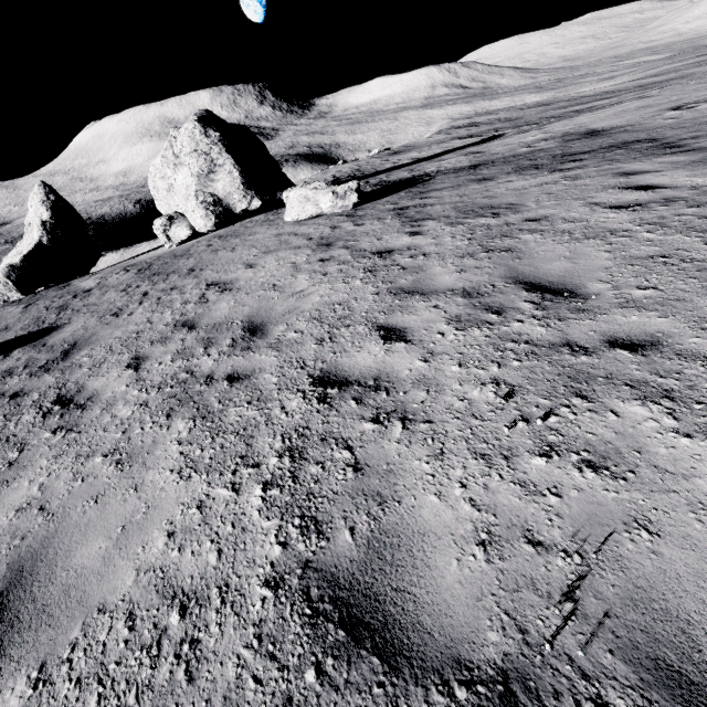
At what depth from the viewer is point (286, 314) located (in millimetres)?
5691

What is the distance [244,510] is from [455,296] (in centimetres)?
357

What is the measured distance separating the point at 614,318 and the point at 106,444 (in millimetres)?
5456

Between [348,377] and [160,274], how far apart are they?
949 centimetres

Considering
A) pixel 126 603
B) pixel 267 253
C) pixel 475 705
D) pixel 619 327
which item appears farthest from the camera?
pixel 267 253

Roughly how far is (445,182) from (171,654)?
1335cm

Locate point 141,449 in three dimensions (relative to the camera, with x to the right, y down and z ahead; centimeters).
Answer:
(-218, 99, 364)

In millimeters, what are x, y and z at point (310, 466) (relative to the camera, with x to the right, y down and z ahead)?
(-347, 923, 2881)

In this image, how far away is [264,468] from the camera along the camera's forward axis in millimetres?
2988

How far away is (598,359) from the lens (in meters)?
3.07

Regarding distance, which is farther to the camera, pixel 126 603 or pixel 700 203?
pixel 700 203

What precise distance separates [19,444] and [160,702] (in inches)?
160

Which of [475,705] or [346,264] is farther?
[346,264]

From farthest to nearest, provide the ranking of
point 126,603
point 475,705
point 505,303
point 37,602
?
point 505,303 > point 37,602 > point 126,603 > point 475,705

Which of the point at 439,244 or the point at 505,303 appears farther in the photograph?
the point at 439,244

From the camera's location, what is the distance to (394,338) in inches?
166

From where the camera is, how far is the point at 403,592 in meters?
1.97

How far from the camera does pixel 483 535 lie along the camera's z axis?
2119 millimetres

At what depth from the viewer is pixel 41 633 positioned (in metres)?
2.28

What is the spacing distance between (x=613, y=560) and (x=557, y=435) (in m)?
0.85

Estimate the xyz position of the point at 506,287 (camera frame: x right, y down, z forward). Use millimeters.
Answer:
(1975, -848, 4562)

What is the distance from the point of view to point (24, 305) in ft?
38.0

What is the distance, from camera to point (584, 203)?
6.43 metres
